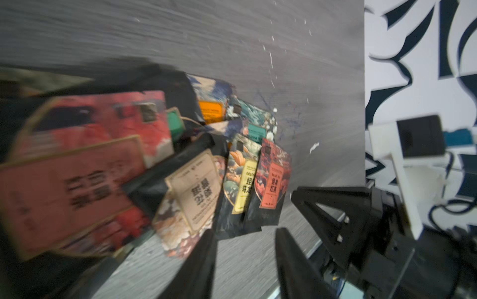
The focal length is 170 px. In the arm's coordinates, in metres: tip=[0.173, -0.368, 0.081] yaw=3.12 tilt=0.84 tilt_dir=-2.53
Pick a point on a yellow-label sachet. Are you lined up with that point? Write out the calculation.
Yellow-label sachet: at (244, 184)
Spot straight below the gripper: (204, 216)
Gap right in the image ≈ 0.044 m
Gap up in the image ≈ 0.015 m
Image right, in the arm's axes = (cos(yaw), sin(yaw)) = (cos(3.12), sin(3.12)) = (-1.000, 0.022)
Image up, in the arm's axes = (-sin(yaw), cos(yaw)) = (-0.022, -1.000)
Move = gap right × image right + gap up × image up = 0.044 × (-1.000, 0.022) + 0.015 × (-0.022, -1.000) = (-0.044, -0.014) m
New position = tip + move = (0.173, -0.368) + (-0.044, -0.014) = (0.129, -0.382) m
Distance to move = √((-0.044)² + (-0.014)²) = 0.046 m
Lined up (within 0.02 m)? 0.046 ≥ 0.02, so no
